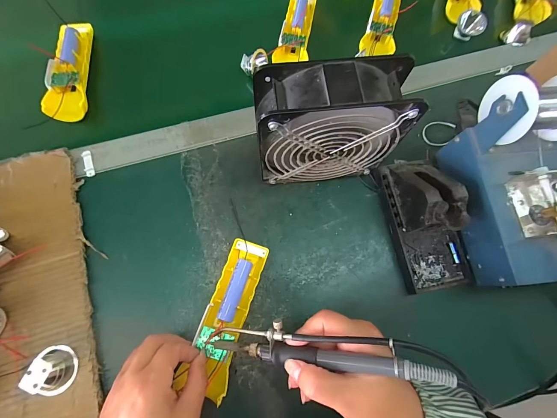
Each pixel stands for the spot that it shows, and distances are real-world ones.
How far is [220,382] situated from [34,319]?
210mm

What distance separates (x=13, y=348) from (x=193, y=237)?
0.679 feet

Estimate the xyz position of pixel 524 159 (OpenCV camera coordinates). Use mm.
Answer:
(271, -55, 306)

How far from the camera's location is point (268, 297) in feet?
1.058

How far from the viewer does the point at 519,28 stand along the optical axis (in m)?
0.455

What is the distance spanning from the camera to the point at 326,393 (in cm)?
20.5

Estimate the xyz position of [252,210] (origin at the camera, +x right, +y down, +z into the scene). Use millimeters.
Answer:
(-33, 2, 353)

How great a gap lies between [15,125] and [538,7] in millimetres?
1237

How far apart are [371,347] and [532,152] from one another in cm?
27.9

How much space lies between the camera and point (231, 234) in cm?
34.3

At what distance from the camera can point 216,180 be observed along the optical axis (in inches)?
14.23

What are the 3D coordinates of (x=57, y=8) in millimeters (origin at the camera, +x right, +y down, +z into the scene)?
(-549, -498, 690)

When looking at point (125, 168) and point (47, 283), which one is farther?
point (125, 168)

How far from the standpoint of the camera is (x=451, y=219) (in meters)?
0.303

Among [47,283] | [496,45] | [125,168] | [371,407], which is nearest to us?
[371,407]

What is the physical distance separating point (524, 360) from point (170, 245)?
49.4cm

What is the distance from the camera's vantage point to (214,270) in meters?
0.330

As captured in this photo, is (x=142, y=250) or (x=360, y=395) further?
(x=142, y=250)

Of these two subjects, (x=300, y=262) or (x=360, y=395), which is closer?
(x=360, y=395)

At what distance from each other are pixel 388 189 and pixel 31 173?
1.466 ft

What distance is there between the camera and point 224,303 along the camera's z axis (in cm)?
29.2

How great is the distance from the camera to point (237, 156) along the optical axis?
37.2cm

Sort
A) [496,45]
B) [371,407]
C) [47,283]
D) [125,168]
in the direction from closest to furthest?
[371,407]
[47,283]
[125,168]
[496,45]
